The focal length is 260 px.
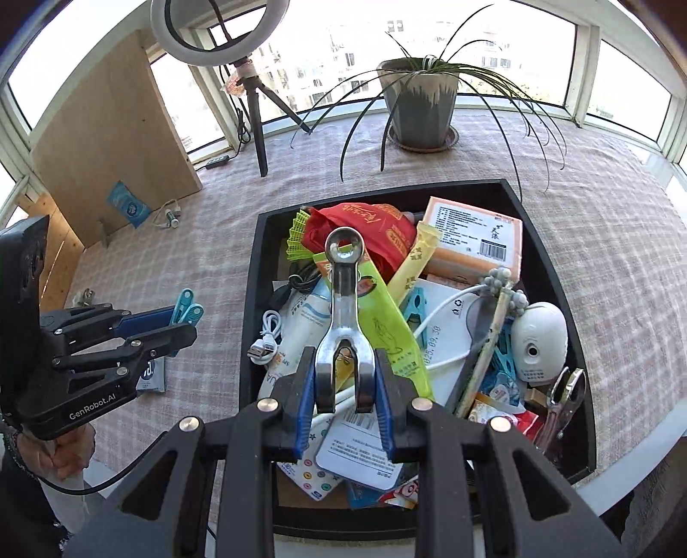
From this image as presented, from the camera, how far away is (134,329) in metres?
0.13

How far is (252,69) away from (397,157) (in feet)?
0.96

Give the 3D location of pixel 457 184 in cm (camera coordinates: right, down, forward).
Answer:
(13.6, -12.3, 28.0)

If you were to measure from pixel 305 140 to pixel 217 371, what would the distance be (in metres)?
0.45

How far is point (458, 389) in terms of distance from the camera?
7.45 inches

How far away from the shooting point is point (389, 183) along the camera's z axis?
14.38 inches

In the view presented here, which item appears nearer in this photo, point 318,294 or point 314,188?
point 318,294

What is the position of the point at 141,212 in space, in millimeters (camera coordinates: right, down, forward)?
(-478, -174, 465)

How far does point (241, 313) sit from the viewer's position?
306 mm

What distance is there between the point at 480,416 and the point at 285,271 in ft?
0.85

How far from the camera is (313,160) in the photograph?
16.81 inches

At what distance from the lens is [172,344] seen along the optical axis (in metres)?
0.11

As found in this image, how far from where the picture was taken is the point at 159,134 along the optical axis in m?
0.35

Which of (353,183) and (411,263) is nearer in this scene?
(411,263)

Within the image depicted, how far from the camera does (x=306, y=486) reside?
17.7cm

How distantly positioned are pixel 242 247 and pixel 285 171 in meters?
0.17

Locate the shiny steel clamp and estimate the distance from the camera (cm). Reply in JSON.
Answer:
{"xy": [343, 317], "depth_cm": 12.5}

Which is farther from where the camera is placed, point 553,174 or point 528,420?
point 553,174

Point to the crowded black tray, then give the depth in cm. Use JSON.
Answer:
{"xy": [251, 274], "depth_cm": 27.1}
